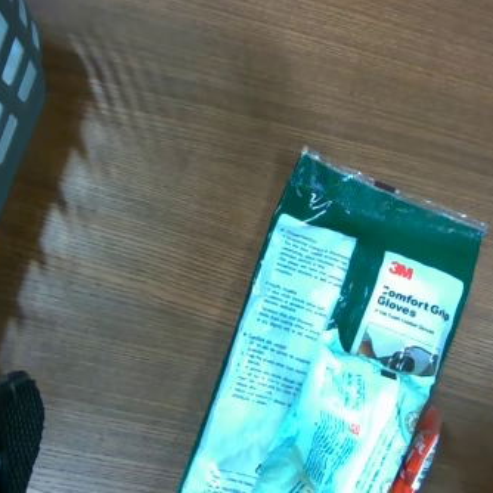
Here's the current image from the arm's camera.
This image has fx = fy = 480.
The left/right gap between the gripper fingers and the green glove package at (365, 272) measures 4.6 cm to the right.
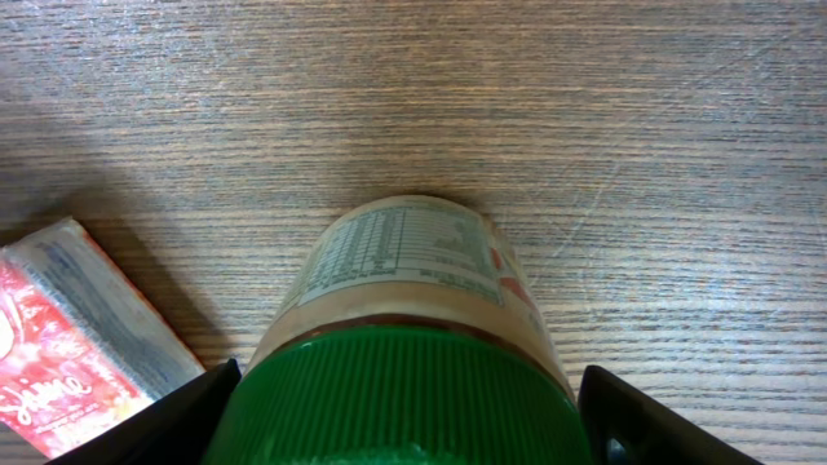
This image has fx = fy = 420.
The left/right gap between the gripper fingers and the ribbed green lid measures 0.4 cm to the left.
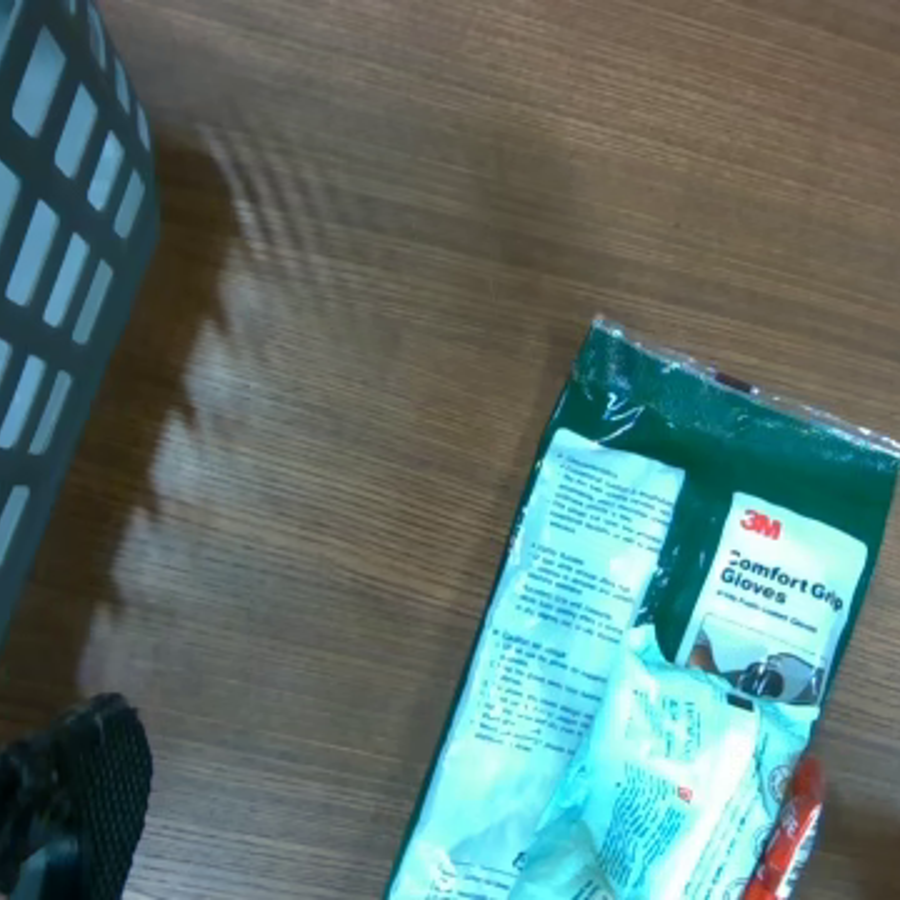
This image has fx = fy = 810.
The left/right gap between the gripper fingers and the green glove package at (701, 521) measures 4.8 cm to the right.
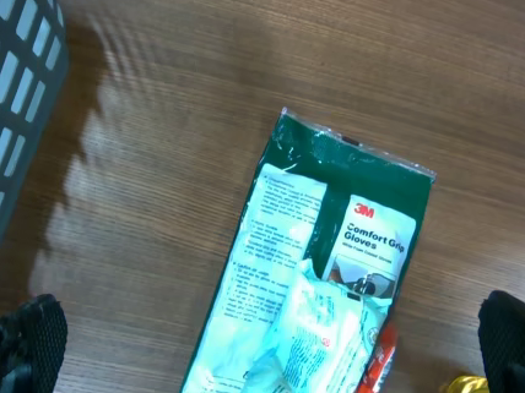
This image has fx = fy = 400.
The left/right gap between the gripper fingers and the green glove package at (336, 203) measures 4.8 cm to the right.
